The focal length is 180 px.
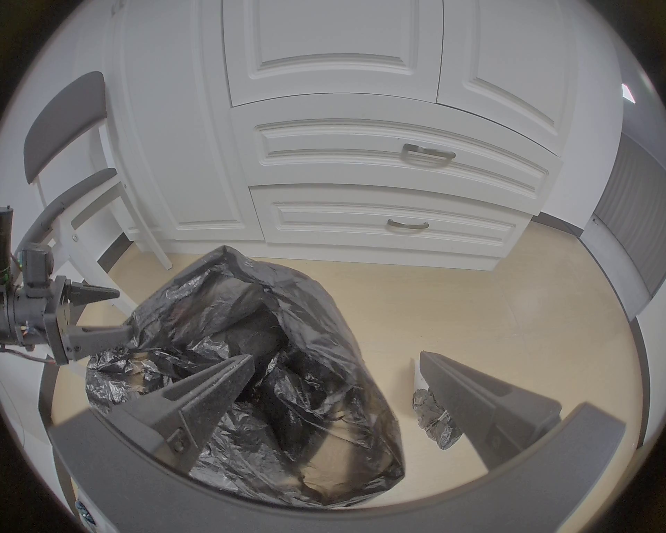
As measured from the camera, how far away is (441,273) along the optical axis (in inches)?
21.13

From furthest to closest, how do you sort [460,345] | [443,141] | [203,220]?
[203,220], [460,345], [443,141]

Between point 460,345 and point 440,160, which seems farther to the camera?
point 460,345

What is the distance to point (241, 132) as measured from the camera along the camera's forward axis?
0.293m

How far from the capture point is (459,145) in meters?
0.268

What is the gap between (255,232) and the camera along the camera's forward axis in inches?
19.73

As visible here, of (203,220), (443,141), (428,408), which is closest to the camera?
(428,408)

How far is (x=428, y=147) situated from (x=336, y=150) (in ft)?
0.595

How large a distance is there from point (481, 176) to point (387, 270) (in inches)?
14.32

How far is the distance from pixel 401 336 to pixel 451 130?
0.456 metres

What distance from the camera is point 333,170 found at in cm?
34.8

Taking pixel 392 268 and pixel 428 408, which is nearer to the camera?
pixel 428 408

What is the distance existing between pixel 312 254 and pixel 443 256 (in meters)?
0.417

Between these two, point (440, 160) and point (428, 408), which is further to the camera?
point (440, 160)

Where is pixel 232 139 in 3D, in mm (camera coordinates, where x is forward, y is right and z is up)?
(308, -217, 277)

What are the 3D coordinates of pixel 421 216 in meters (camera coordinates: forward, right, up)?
(0.415, 0.223, 0.128)

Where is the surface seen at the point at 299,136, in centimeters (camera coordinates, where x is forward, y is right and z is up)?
(30.0, -6.5, 25.4)

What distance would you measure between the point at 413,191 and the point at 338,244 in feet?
0.797

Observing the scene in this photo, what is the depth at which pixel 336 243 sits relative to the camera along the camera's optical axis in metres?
0.505

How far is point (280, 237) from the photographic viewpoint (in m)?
0.507

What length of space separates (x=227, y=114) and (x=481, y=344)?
0.807m

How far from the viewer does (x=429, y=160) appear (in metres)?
0.304

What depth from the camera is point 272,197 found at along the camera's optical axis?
1.360 ft
